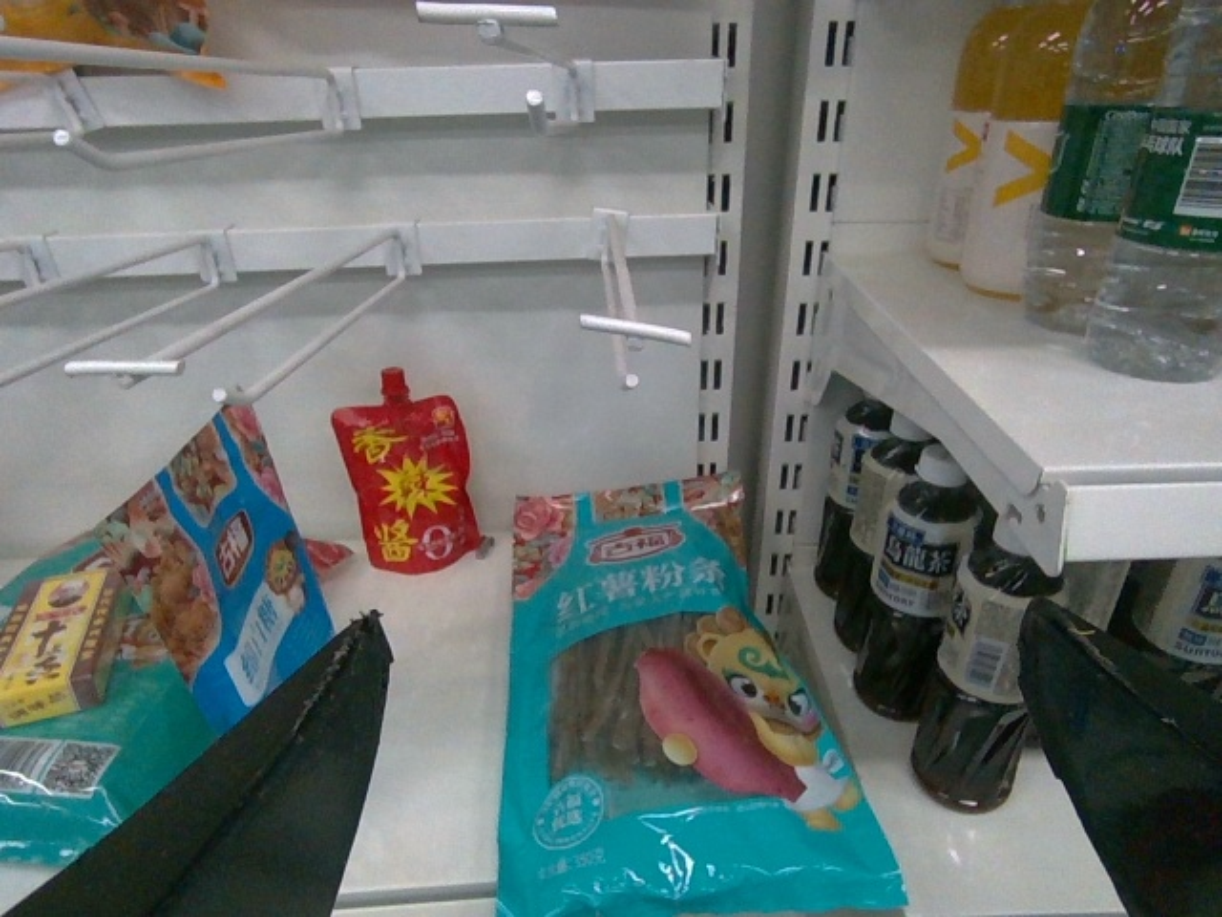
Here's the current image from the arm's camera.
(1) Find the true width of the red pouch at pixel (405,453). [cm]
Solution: 9.4cm
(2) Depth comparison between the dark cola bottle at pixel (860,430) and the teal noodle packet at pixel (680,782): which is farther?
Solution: the dark cola bottle
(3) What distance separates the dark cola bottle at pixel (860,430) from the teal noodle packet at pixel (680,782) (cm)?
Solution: 32.2cm
